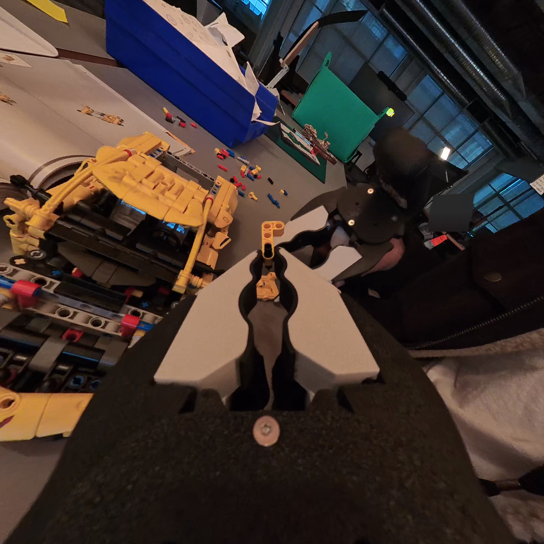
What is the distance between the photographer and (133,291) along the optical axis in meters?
0.147

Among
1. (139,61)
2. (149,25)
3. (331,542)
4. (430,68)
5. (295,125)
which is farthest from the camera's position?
(430,68)

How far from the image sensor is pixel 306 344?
7.4 cm

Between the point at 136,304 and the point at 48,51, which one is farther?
the point at 48,51

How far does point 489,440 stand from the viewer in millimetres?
215

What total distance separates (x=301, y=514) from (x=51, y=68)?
475 mm

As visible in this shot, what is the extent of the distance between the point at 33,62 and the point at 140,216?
0.282 metres

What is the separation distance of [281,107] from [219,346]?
5.089ft

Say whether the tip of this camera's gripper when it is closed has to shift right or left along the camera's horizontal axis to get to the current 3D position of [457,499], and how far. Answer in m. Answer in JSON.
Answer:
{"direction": "right", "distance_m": 0.033}

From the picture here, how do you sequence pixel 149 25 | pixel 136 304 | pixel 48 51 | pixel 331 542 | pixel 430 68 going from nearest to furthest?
pixel 331 542 → pixel 136 304 → pixel 48 51 → pixel 149 25 → pixel 430 68

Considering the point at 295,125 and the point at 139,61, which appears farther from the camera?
the point at 295,125

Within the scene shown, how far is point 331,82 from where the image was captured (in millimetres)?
1119

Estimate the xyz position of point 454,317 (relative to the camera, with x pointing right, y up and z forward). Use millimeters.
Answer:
(211, -53, 264)

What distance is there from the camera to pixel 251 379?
183 millimetres

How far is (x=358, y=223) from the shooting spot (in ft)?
0.792

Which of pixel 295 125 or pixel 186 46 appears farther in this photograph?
pixel 295 125

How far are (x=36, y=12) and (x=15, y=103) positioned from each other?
347 mm

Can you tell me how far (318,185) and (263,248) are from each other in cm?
60.5

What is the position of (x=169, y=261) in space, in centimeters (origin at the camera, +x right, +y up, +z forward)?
(-7.1, 0.7, 15.7)

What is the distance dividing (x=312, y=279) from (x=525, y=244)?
0.934ft

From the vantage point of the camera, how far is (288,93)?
2491 mm

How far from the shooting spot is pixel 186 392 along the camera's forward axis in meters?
0.061

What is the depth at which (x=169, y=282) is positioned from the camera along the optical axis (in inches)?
5.84

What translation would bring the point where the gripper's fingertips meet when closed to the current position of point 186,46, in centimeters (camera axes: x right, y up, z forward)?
(-13.9, 35.2, 21.8)

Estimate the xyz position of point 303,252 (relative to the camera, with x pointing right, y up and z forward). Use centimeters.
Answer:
(5.0, 3.1, 36.6)

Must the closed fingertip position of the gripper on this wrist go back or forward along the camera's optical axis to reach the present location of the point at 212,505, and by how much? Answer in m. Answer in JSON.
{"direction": "back", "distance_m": 0.113}

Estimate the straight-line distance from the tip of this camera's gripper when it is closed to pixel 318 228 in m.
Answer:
0.117
